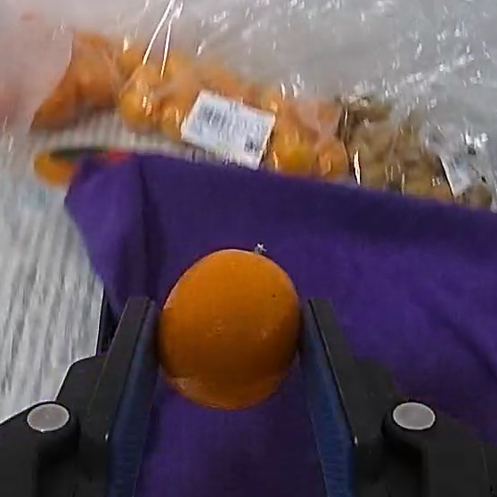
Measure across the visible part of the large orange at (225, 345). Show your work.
Physical span ≈ 3.5 cm
Endpoints: (217, 407), (240, 250)
Span in pixels = √((240 - 217)² + (407 - 250)²) = 159 px
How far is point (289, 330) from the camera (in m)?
0.112
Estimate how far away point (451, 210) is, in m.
0.342
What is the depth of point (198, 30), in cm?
38.2
